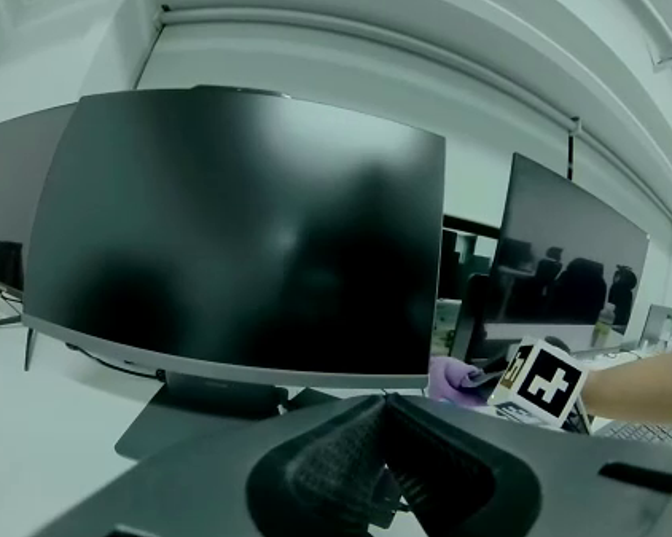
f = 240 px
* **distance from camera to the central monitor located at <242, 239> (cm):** 26
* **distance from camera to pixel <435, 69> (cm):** 69
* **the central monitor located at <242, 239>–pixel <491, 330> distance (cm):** 40
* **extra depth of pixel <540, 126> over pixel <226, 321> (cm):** 48
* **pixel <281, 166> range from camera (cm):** 26
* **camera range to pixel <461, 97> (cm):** 71
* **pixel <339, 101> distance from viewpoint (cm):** 70
